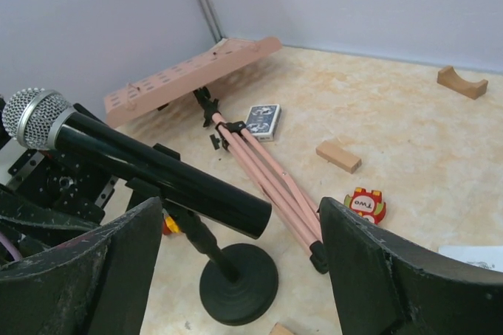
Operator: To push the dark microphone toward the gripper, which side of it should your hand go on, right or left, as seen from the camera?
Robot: left
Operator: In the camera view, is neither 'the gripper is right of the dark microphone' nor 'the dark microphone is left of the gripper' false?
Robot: yes
